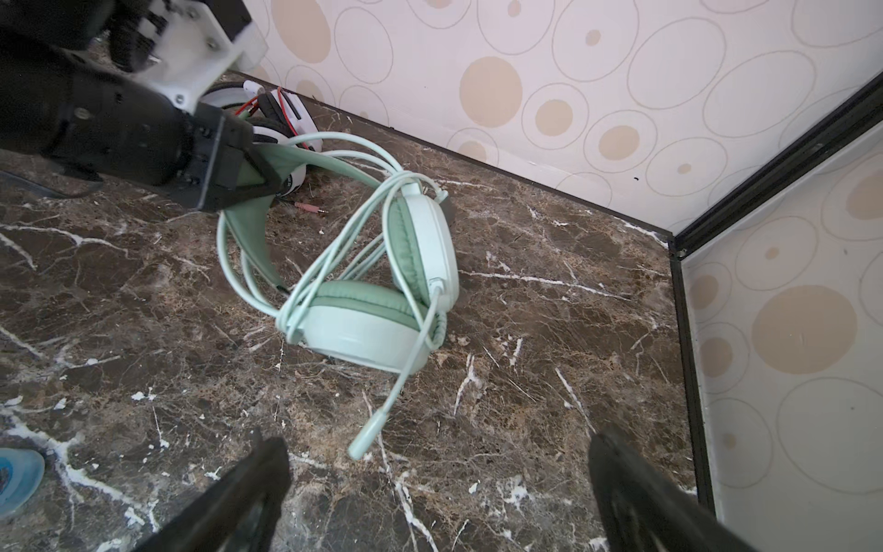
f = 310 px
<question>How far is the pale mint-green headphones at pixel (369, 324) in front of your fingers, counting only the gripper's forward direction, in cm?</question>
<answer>10.9 centimetres</answer>
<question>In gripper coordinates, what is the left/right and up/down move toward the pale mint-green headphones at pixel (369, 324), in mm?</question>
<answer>Left 46 millimetres / down 36 millimetres</answer>
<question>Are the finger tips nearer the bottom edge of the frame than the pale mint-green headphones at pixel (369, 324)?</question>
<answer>Yes</answer>
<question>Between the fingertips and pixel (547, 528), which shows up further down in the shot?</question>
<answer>Pixel (547, 528)</answer>
